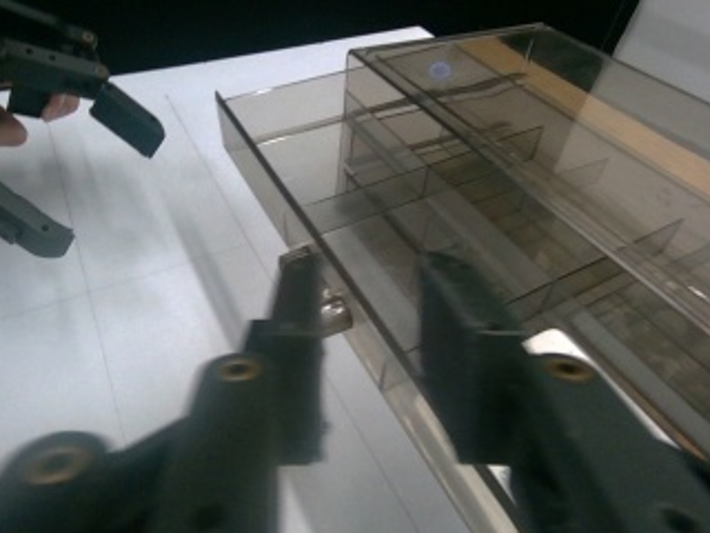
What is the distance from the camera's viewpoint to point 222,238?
0.935 feet

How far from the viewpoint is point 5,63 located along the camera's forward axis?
21.9cm

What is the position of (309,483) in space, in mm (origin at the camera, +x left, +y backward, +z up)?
(19, -195, -88)

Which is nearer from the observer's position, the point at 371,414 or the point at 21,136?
the point at 371,414

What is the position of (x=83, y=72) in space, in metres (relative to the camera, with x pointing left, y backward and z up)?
(0.140, -0.239, 0.100)

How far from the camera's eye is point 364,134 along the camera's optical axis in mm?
243

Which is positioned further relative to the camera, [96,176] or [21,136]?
[96,176]

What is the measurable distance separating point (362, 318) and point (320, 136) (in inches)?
6.06

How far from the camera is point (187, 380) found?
0.220m

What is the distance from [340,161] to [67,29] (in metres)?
0.159

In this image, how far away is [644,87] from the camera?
24.2cm

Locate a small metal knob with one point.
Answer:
[333,318]

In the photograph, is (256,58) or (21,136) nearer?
(21,136)

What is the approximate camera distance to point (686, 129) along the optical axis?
0.228 meters

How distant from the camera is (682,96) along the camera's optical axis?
23.3 centimetres

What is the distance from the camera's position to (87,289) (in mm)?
251

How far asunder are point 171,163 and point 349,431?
0.226 metres

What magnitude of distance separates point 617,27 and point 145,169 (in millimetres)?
1774
